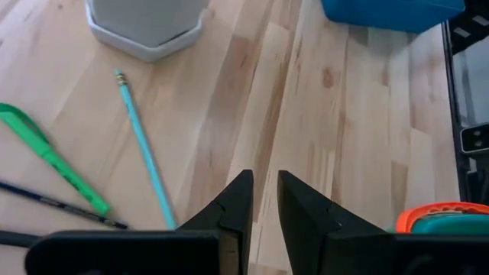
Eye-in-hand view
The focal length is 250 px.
(1) If I tell the robot to shift its gripper rightward in the camera frame, will that help it reach the green pen at (x=14, y=118)?
Options: no | yes
Solution: no
(2) If a spotlight sweeping sideways lit the green pen at (x=14, y=118) first and then the teal pencil at (x=157, y=182), which way was it moving, left or right?
Options: left | right
Solution: right
(3) Cropping steadily from the right border, which object starts losing pixels first: the dark pencil at (x=16, y=190) or the teal pencil at (x=157, y=182)?
Options: the teal pencil | the dark pencil
Solution: the teal pencil
(4) Would a small pan to the left move the dark pencil at (x=16, y=190) closer to the edge of the picture?
Options: yes | no
Solution: no
